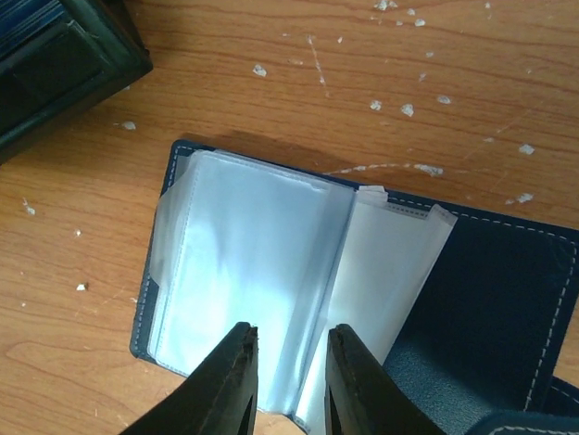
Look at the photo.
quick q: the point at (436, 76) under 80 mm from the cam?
No

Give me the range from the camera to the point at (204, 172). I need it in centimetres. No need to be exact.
14 cm

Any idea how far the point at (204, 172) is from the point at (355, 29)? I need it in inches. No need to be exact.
3 in

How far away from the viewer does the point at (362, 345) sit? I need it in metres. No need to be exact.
0.08 m

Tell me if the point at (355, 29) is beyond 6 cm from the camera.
Yes

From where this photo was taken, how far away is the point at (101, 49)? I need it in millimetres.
129 mm

